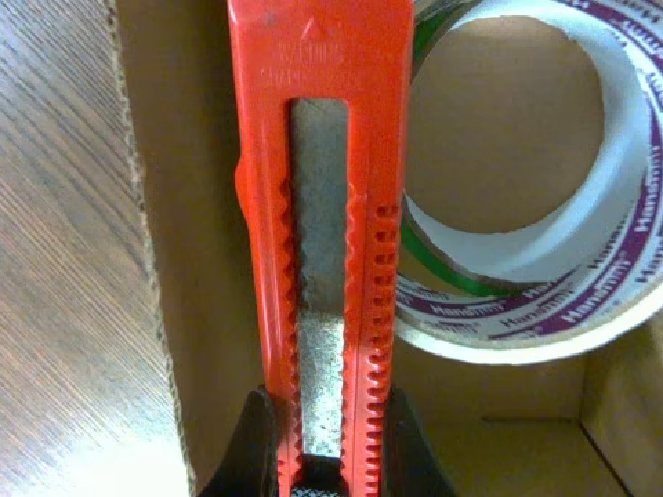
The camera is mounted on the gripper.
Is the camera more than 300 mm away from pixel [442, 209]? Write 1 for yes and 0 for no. 0
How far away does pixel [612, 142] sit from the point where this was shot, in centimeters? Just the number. 15.6
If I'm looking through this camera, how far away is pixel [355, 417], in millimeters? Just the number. 79
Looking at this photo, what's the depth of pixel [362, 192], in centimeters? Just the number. 6.4
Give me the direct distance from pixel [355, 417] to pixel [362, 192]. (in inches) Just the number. 1.6
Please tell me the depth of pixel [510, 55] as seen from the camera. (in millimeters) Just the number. 155
